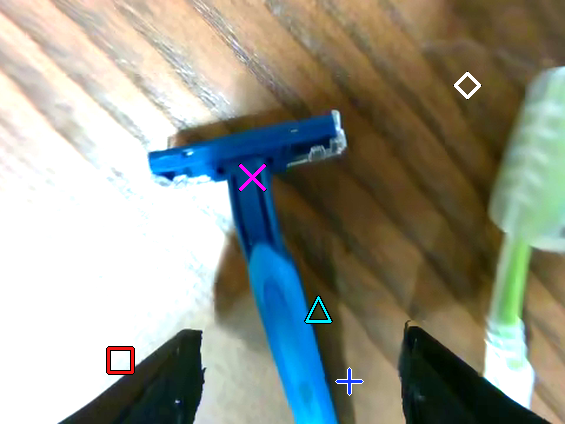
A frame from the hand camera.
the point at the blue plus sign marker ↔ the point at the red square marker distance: 0.07 m
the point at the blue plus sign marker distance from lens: 0.11 m
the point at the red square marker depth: 0.11 m
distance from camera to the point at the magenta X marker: 0.08 m
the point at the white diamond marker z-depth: 0.08 m
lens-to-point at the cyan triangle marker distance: 0.11 m
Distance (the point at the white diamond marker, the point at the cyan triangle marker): 0.07 m
